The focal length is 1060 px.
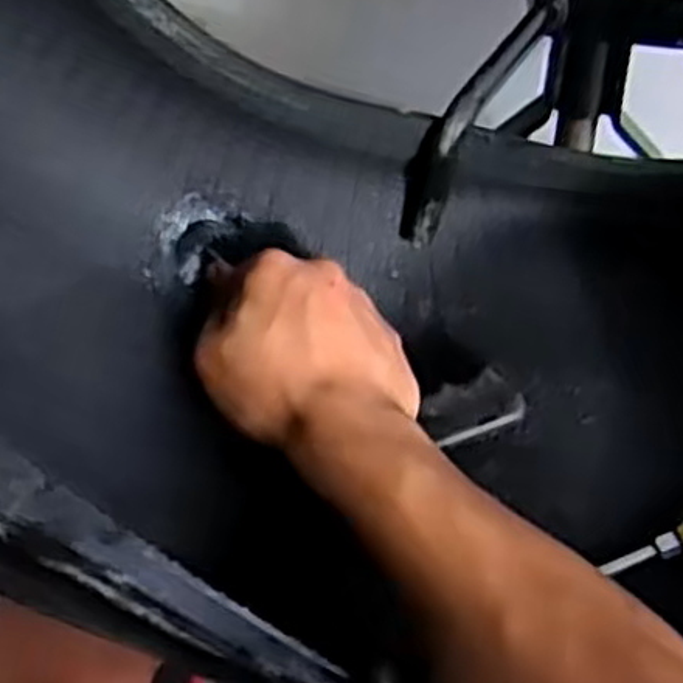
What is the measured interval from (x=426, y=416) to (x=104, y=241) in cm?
16.6

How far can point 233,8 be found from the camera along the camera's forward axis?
0.82 metres

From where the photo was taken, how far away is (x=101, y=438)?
457 mm

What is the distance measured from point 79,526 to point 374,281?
0.807ft

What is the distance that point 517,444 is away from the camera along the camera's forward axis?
500mm

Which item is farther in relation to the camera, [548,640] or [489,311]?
[489,311]

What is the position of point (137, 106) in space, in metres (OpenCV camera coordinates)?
(-0.089, -0.103, 0.465)

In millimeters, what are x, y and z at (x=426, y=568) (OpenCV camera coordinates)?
(30, 80, 374)

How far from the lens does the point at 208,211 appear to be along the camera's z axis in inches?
19.93

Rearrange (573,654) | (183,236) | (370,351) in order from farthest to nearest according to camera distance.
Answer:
(183,236), (370,351), (573,654)

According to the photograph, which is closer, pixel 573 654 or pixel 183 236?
pixel 573 654

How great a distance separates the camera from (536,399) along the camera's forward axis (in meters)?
0.51

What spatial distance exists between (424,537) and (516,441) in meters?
0.14

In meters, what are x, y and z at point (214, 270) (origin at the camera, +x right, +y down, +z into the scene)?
(-0.059, -0.033, 0.501)

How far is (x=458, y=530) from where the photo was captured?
1.243 feet

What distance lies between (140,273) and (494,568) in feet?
0.74

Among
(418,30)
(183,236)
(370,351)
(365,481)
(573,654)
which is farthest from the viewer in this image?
(418,30)

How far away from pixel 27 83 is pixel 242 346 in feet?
0.46

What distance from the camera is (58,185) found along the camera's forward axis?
1.511ft

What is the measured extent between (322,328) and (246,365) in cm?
3.6

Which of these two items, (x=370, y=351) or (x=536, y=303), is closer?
(x=370, y=351)

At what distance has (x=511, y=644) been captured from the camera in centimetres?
34.6

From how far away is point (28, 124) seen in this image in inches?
17.44
